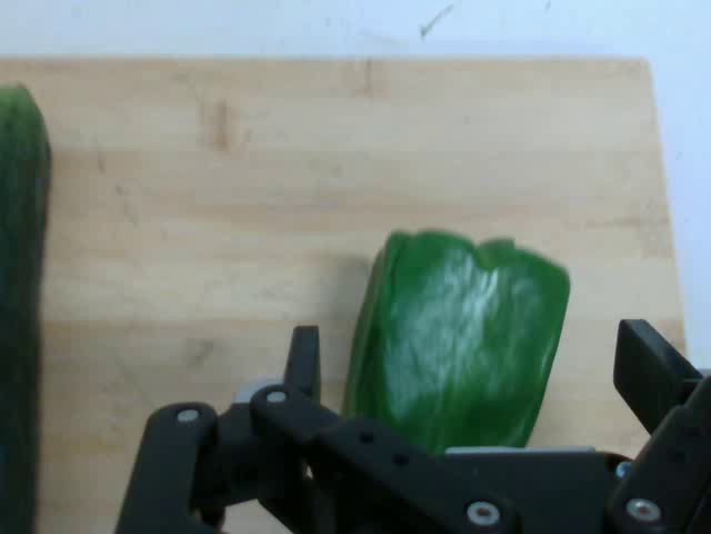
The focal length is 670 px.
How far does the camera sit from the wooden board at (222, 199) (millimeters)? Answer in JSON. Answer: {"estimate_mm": 278}
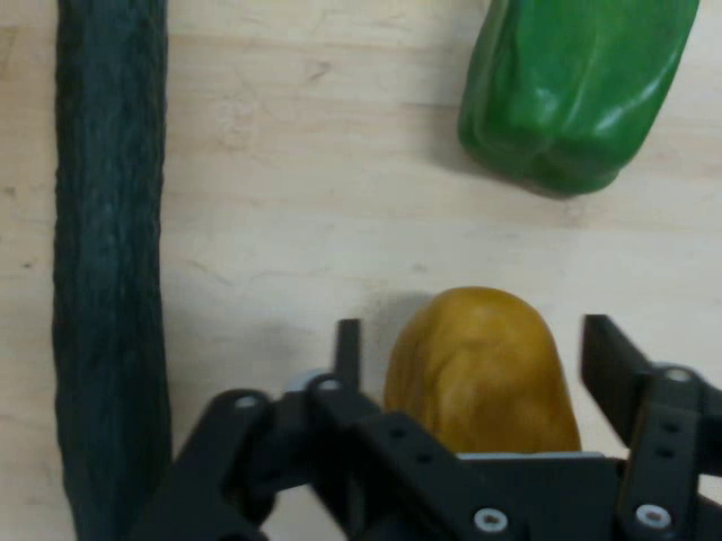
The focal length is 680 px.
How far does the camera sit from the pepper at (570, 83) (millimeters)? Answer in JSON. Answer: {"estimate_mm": 217}
